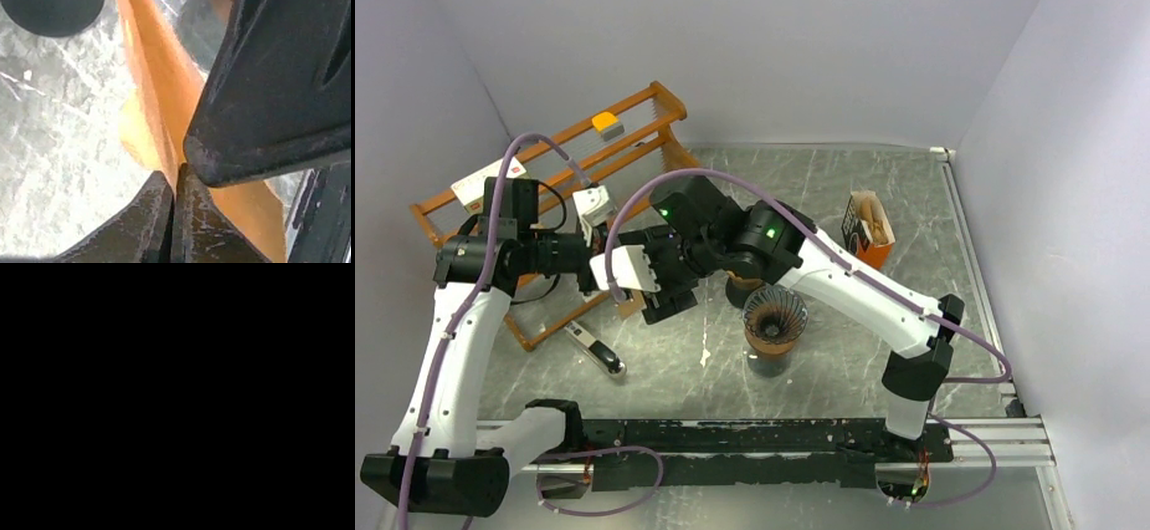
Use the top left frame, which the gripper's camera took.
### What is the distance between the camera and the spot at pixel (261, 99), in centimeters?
9.1 cm

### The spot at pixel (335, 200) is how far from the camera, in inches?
18.6 in

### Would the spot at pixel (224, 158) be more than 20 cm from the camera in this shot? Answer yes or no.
no

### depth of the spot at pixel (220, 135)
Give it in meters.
0.099 m

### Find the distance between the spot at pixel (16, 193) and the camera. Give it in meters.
0.412 m

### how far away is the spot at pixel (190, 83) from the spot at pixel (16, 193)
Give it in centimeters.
30.7 cm

